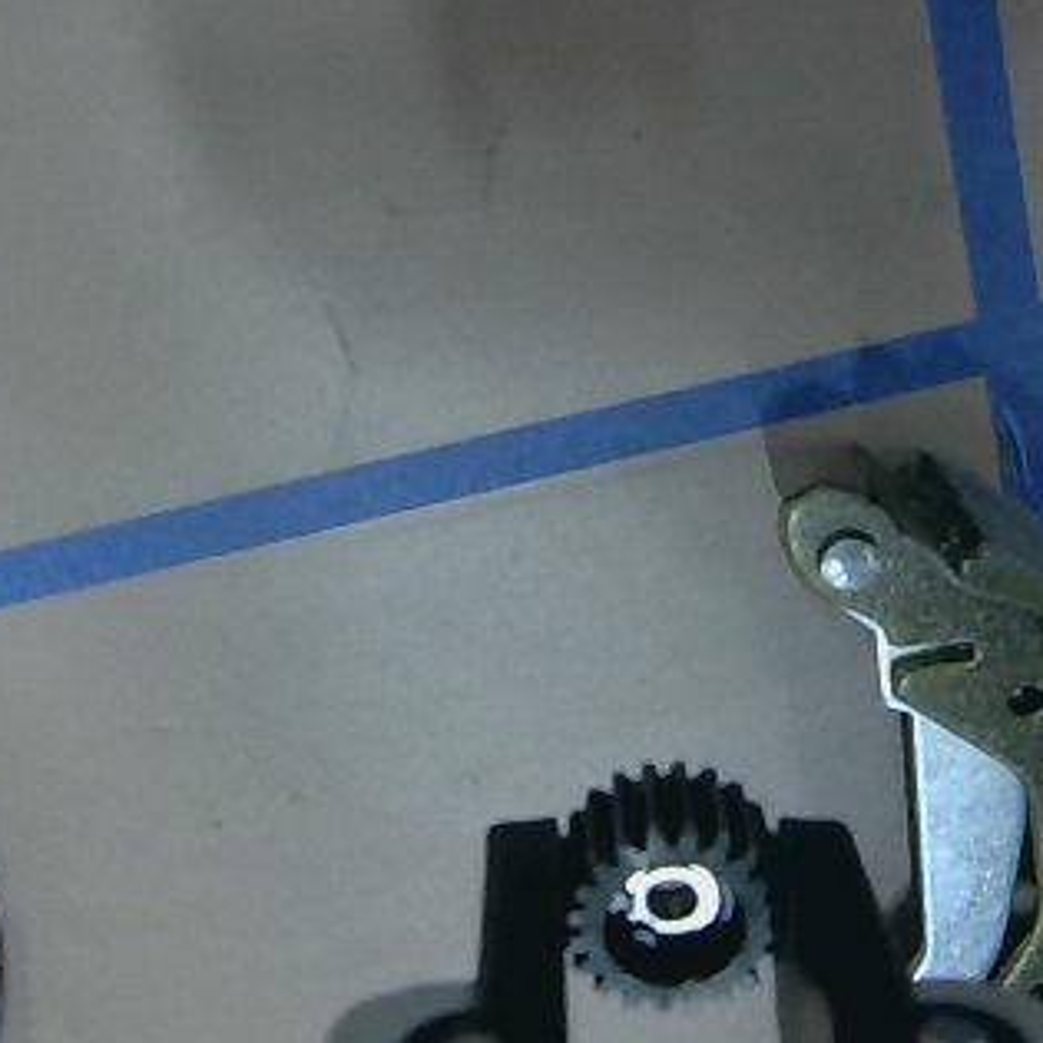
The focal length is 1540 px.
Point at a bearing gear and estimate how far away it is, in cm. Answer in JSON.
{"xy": [667, 849], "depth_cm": 15.2}
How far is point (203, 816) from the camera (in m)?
0.266
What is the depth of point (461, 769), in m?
0.266
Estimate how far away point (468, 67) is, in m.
0.217
